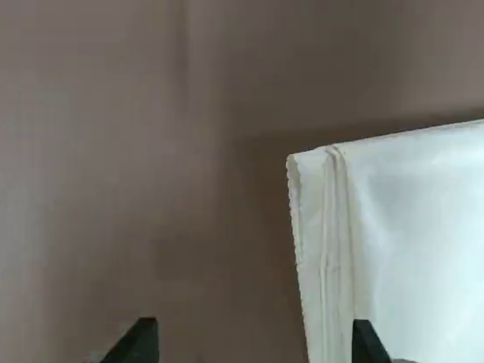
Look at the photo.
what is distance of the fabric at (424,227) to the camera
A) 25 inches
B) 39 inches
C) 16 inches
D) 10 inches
D
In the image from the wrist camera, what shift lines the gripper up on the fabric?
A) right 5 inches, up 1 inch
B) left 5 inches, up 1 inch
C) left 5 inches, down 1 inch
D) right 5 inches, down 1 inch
A
